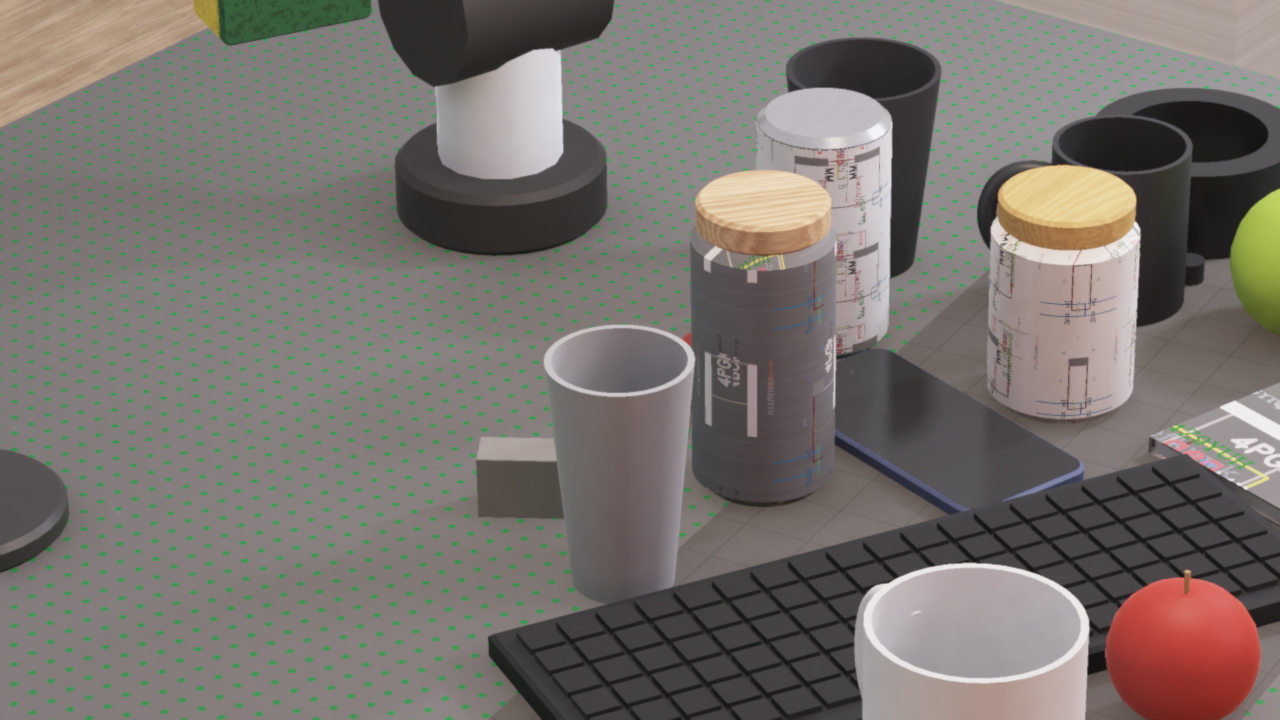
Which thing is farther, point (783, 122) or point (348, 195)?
point (348, 195)

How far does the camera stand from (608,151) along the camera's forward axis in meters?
2.255

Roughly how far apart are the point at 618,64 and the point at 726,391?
511mm

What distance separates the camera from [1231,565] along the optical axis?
1829 mm

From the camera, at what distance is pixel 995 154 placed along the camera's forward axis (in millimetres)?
2245

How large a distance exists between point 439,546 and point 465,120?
32.6cm

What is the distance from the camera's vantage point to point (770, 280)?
1.850 meters

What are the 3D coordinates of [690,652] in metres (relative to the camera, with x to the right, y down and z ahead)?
(0.022, 0.126, 1.772)

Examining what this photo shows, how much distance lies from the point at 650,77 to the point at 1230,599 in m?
0.707

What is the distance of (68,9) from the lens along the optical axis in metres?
4.468

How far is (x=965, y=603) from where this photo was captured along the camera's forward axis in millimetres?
1662

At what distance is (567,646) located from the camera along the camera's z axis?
5.831ft

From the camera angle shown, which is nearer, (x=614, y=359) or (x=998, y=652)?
(x=998, y=652)

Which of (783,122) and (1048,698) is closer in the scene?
(1048,698)

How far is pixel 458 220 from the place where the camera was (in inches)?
84.09

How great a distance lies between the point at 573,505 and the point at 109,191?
0.500 metres

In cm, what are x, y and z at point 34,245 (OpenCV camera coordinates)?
(-31.9, -6.0, 216.4)
